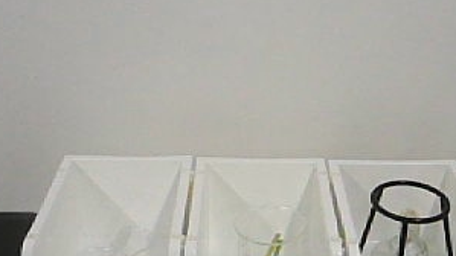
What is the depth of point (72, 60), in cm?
91.1
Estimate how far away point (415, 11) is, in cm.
88.2
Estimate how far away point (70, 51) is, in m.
0.908
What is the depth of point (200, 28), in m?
0.898
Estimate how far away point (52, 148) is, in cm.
96.1
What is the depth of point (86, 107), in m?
0.937
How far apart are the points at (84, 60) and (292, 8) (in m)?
0.258
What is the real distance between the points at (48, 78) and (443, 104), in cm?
48.8
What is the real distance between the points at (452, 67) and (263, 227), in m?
0.301
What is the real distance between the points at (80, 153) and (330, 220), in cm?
35.2
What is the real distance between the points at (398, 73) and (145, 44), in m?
0.310
